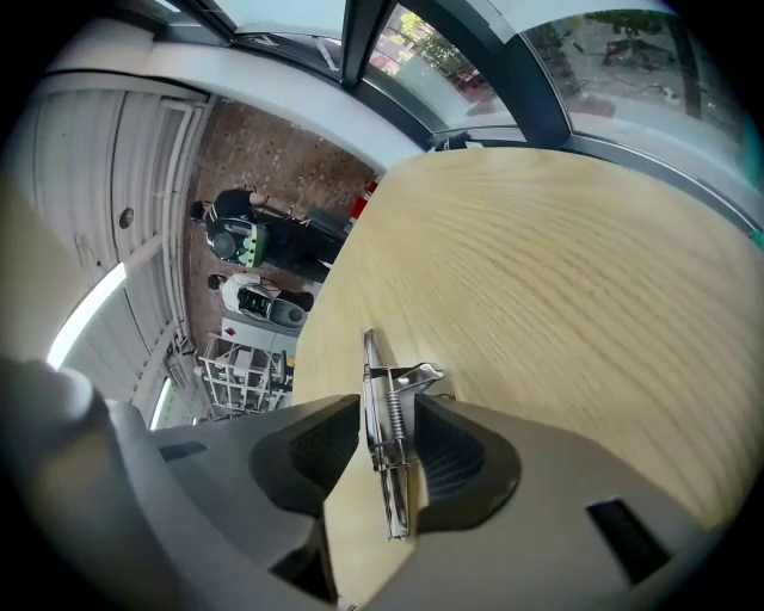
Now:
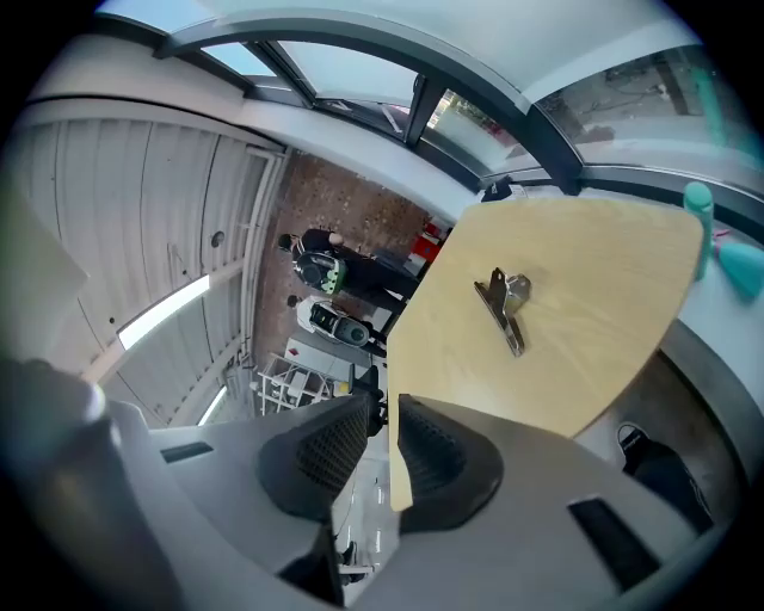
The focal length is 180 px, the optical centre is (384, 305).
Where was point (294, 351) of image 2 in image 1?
[230, 331]
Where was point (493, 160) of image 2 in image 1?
[452, 114]
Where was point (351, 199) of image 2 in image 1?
[282, 152]
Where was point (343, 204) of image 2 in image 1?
[272, 158]
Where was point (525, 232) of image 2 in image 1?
[483, 239]
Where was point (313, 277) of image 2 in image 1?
[227, 248]
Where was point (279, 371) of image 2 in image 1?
[222, 352]
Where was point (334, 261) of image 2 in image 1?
[252, 227]
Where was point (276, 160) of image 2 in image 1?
[194, 112]
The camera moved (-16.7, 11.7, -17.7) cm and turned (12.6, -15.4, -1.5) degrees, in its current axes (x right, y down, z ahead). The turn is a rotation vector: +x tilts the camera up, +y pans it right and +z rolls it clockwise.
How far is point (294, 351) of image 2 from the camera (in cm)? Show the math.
Match in image 1: (230, 331)
Lens distortion: too large to triangulate
Depth ≈ 299.7 cm
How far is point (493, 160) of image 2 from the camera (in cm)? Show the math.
Match in image 1: (452, 114)
Lens distortion: too large to triangulate
Depth ≈ 100.8 cm
